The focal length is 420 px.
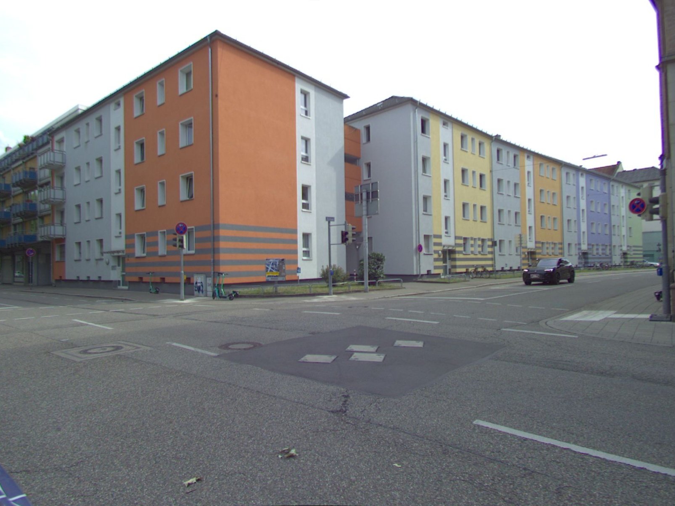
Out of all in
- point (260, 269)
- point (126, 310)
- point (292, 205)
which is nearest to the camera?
point (126, 310)

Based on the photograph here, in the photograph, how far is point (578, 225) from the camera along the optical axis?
5260 cm

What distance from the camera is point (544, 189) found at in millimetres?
46638

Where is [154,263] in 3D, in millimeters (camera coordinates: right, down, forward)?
(-10367, 577, 23325)

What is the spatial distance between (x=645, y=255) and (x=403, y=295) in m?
78.1

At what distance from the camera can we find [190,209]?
21.2m

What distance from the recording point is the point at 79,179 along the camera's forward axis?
2992cm

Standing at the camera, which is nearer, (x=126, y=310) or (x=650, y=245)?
(x=126, y=310)

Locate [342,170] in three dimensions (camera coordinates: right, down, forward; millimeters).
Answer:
(292, -5248, 27659)

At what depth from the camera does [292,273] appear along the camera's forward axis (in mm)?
23595

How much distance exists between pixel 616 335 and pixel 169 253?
20.0m

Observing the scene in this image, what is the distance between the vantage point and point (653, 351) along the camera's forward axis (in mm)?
7508

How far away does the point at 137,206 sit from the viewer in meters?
25.0

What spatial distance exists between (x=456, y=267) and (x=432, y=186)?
6689 millimetres

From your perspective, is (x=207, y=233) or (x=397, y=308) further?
(x=207, y=233)

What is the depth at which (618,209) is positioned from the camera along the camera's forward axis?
61865mm

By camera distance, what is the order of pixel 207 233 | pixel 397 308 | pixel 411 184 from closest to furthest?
1. pixel 397 308
2. pixel 207 233
3. pixel 411 184

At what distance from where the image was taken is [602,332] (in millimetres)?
9629

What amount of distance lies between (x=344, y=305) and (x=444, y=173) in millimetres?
18242

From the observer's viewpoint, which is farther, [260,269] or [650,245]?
[650,245]

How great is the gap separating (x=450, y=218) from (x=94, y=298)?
25160 mm

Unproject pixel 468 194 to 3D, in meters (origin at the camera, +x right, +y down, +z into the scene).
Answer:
(10.70, -4.65, 35.06)

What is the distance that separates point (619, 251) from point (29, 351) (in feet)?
232
